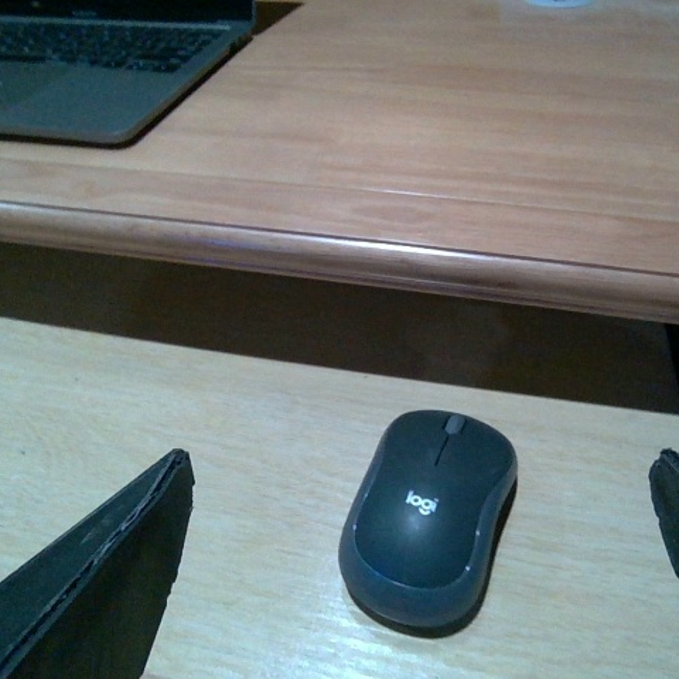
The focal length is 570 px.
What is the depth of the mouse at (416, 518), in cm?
21.3
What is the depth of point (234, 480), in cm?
25.3
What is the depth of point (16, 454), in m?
0.265
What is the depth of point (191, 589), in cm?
21.7
